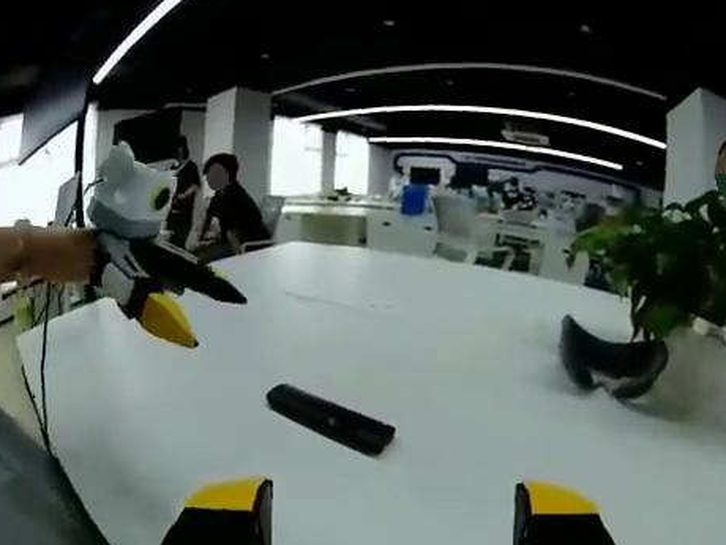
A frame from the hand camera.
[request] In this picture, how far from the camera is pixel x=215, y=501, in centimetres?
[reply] 7.3 centimetres
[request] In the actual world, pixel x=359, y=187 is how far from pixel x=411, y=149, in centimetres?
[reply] 114.3 centimetres
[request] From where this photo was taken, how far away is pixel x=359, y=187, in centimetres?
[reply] 574.3 centimetres
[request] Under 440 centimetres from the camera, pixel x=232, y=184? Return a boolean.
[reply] true
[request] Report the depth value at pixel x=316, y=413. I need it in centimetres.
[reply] 31.8 centimetres
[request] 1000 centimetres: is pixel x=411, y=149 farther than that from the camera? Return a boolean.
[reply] false
